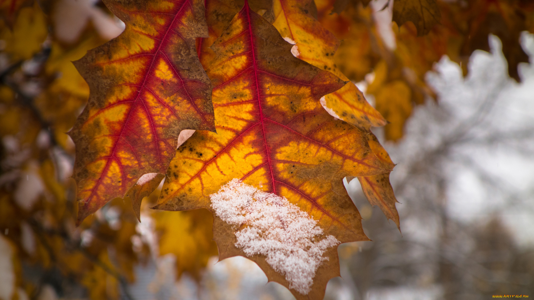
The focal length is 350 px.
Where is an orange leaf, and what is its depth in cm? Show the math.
Position in the image: (380, 184)
Edge pixels: (370, 133), (399, 229)
Apparent size = √((399 − 370)² + (229 − 133)²) = 100 px
True size ≈ 4.8 cm
Depth = focal length × true size ÷ apparent size = 350 × 4.8 ÷ 100 = 16.8 cm
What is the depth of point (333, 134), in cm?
15.2
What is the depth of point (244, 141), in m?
0.155
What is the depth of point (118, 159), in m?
0.147
